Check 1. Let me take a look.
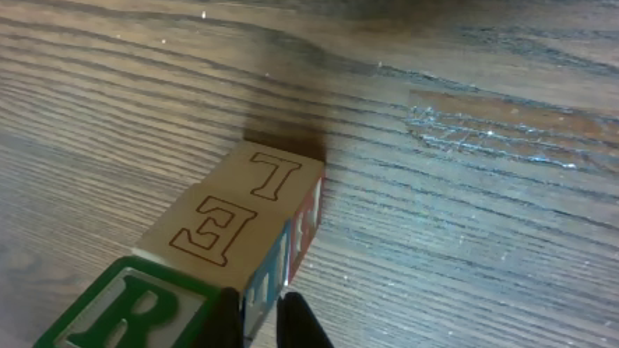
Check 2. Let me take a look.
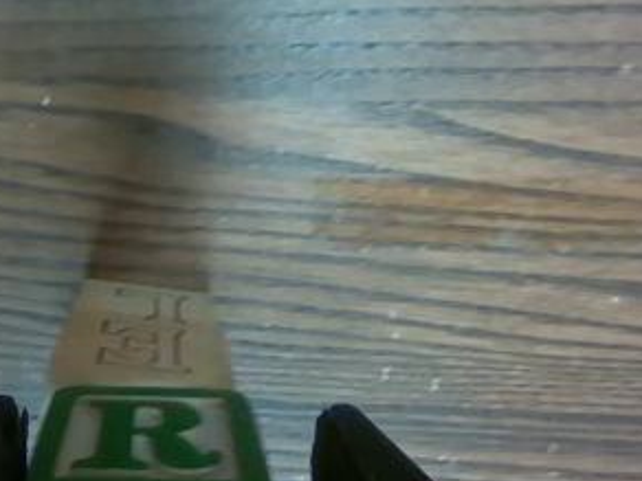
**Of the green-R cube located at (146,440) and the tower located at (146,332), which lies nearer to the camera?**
the green-R cube

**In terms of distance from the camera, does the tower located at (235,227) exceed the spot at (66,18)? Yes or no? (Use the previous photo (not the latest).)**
no

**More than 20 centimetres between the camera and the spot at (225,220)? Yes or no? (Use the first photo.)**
no

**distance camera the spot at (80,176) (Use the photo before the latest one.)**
about 20.0 centimetres

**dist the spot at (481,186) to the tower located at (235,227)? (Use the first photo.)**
about 7.0 centimetres

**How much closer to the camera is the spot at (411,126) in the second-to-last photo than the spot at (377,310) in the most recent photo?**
5.0 centimetres

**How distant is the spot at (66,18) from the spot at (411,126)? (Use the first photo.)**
about 12.5 centimetres

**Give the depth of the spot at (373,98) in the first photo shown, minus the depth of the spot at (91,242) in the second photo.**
-3.3 centimetres

